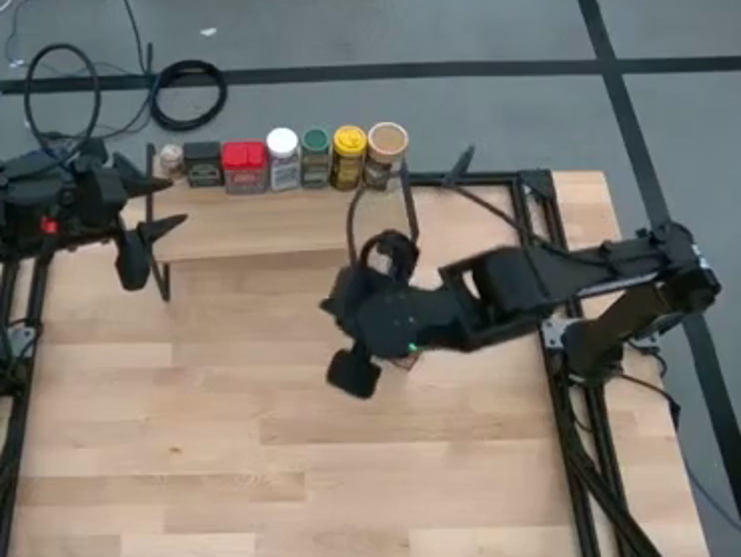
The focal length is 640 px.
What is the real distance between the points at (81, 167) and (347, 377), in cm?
37.0
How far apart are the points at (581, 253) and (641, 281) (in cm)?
7.6
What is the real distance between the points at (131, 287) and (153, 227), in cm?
7.7
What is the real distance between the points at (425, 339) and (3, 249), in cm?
44.6
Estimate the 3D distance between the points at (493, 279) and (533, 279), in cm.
3.4
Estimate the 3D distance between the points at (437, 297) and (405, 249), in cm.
15.4
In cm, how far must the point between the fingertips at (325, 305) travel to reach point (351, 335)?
7.9
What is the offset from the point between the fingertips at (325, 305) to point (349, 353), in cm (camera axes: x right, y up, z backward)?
1.8, -4.5, 10.2
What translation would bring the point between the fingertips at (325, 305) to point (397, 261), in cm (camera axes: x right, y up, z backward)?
7.4, 5.2, 7.0
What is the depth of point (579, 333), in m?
0.905
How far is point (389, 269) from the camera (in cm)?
71.8
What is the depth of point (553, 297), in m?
0.557
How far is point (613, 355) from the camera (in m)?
0.885
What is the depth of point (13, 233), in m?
0.696
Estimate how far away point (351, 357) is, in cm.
66.6
